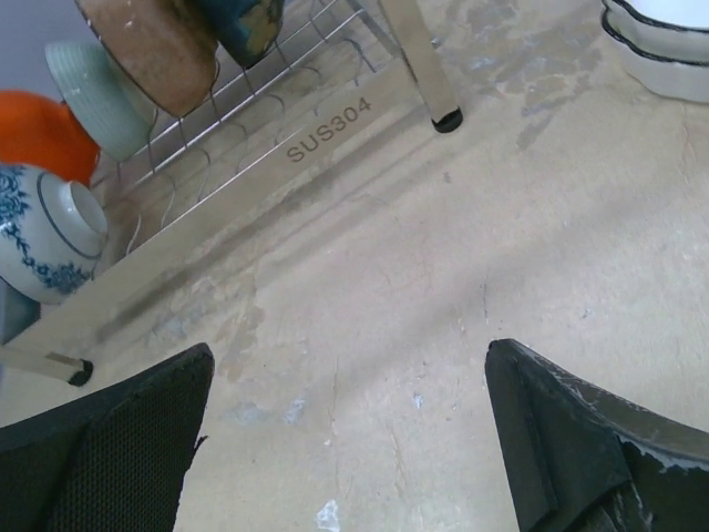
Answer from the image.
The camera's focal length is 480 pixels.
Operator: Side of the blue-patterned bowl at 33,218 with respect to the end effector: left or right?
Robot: left
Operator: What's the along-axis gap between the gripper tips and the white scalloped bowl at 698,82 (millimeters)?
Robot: 175 millimeters
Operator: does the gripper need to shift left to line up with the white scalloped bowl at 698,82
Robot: no
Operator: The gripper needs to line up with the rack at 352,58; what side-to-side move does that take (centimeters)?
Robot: left: 1.9 centimeters
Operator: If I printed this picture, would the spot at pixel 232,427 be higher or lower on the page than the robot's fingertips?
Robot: lower
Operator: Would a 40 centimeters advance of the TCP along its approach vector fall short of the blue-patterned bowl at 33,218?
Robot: no
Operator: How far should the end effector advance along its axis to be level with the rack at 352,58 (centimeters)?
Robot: 36.6 centimeters
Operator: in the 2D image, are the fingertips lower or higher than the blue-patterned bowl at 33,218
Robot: lower
